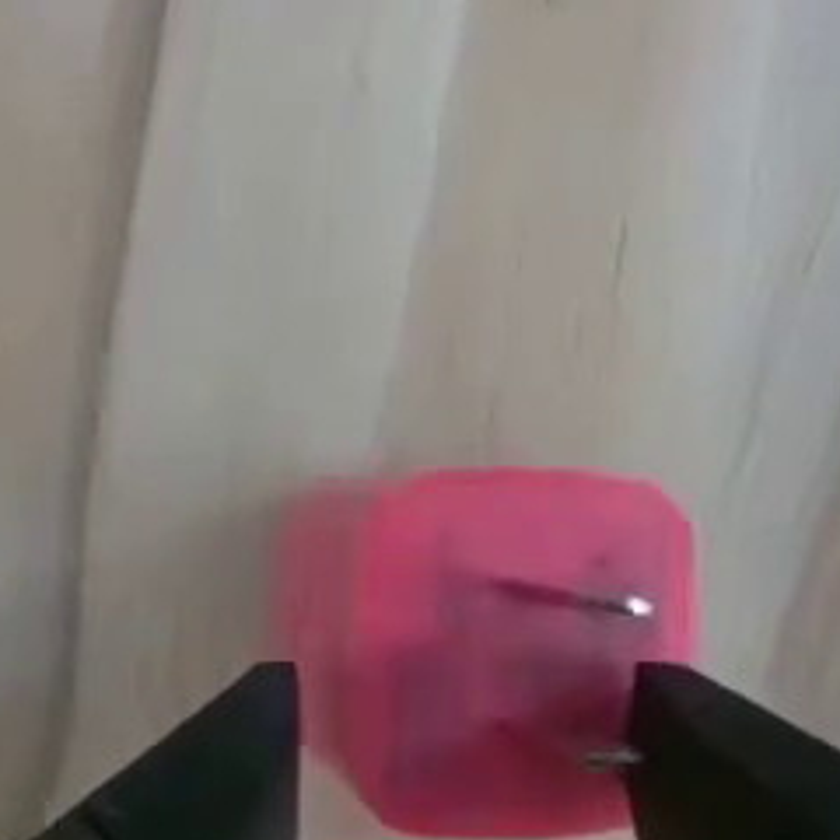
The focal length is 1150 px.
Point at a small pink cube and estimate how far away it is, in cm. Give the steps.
Position in the image: (488, 649)
Endpoints: (486, 467), (486, 838)
Size in pixels = 838 − 467 = 371 px
True size ≈ 3.4 cm
Depth = focal length × true size / size in pixels = 1150 × 3.4 / 371 = 10.5 cm
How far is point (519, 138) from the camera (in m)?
0.142
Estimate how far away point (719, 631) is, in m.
0.143
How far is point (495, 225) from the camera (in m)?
0.141
